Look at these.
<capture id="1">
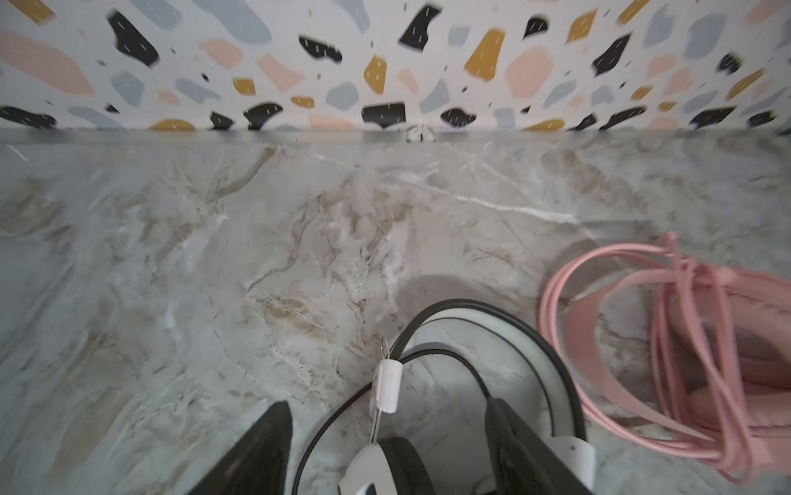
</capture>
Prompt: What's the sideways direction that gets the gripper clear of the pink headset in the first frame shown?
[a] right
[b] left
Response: b

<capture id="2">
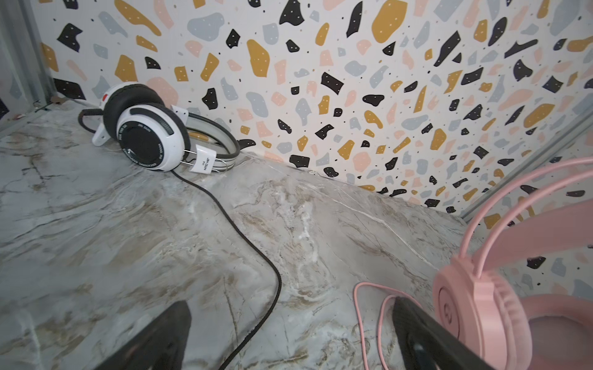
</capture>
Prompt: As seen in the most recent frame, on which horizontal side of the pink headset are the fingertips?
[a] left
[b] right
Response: a

